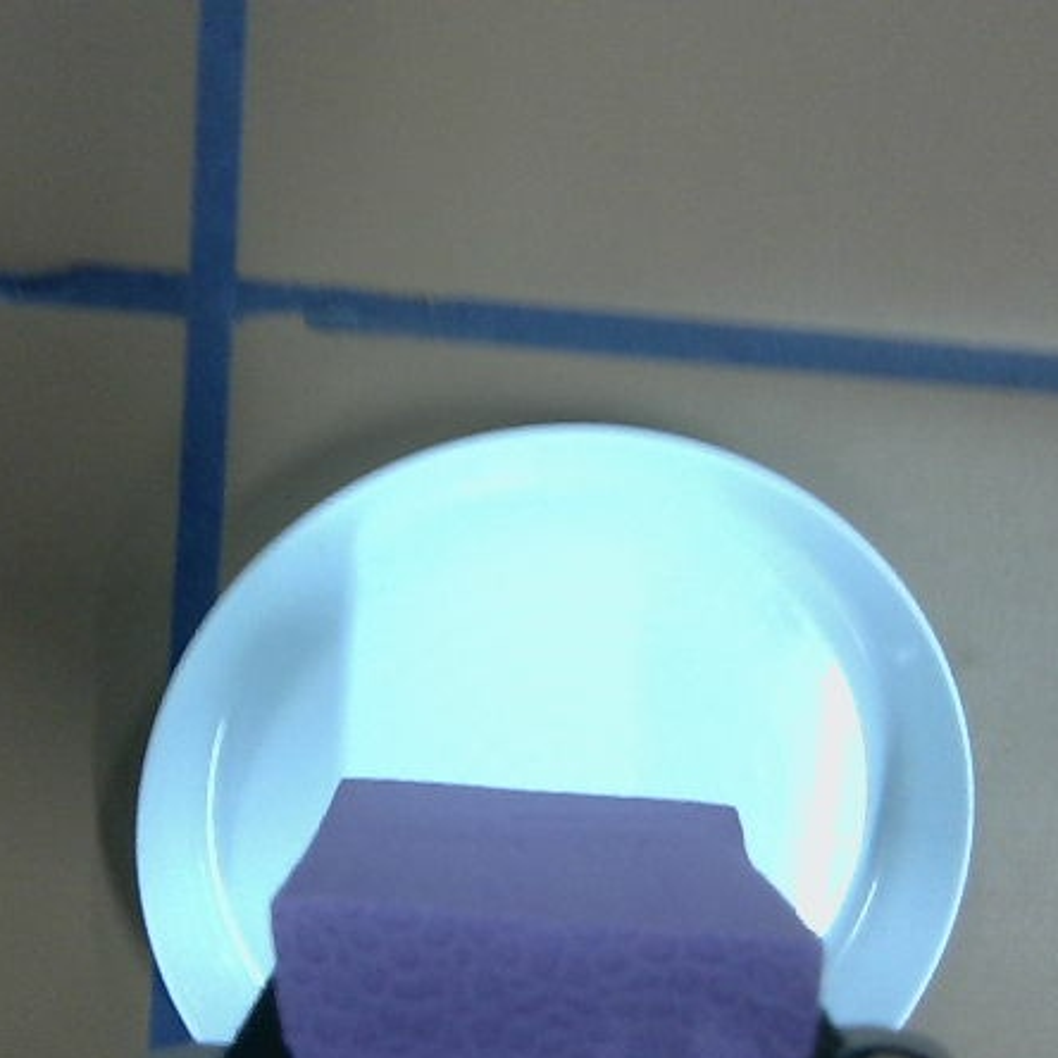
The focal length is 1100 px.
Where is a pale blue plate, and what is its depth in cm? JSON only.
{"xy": [899, 718], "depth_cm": 26.1}
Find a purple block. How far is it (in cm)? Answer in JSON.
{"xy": [542, 956], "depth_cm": 11.7}
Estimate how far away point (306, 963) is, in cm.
11.9
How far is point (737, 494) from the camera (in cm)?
24.8
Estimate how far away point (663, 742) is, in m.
0.263
